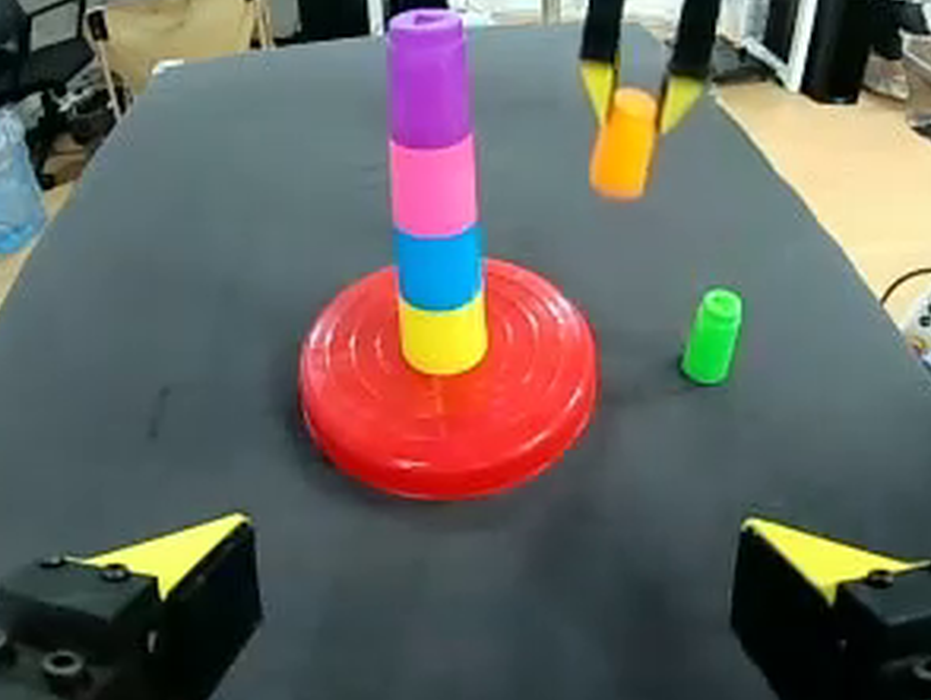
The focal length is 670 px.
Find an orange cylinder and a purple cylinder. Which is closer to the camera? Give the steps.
Orange cylinder: at (628, 137), depth ≈ 36.0 cm
Purple cylinder: at (422, 42), depth ≈ 25.5 cm
Comparison: 25.5 < 36.0
Closer: purple cylinder
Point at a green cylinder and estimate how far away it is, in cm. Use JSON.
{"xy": [720, 318], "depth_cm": 35.3}
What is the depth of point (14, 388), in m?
0.374
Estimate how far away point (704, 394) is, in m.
0.376
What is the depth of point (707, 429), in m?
0.356
